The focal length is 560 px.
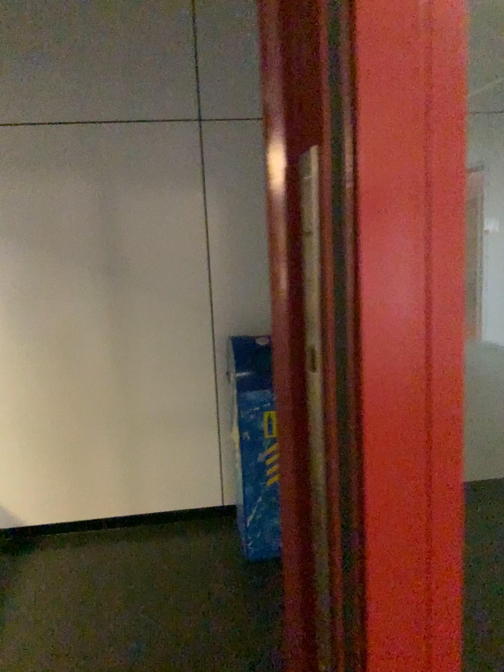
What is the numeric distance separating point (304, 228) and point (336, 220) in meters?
0.02

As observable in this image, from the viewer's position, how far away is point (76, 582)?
2.58 m

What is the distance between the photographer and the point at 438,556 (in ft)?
0.97

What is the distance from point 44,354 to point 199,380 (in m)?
0.82

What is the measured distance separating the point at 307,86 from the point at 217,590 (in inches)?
99.5

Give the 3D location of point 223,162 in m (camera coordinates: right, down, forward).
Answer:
(-0.14, -0.86, 2.89)

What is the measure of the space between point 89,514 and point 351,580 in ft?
10.0

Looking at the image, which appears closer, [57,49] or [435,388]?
[435,388]

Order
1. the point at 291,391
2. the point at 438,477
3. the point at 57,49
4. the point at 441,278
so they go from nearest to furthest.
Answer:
1. the point at 441,278
2. the point at 438,477
3. the point at 291,391
4. the point at 57,49

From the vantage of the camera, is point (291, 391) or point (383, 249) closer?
point (383, 249)

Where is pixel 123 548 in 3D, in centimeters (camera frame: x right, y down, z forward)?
(-65, 112, 286)

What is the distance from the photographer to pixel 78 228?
285cm

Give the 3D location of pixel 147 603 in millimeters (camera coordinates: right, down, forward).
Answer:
(-444, 1175, 2395)

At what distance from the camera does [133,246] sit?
9.49 feet

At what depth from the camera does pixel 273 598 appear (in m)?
2.37

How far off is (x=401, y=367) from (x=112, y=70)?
288 cm

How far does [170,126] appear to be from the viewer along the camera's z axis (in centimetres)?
282

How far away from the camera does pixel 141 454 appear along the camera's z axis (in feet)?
10.0

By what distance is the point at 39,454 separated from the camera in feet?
9.82

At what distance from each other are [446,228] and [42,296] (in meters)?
2.86

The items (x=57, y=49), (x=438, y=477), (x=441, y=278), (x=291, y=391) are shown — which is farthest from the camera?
(x=57, y=49)

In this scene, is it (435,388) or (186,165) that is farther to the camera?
(186,165)

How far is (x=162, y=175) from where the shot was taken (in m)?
2.86
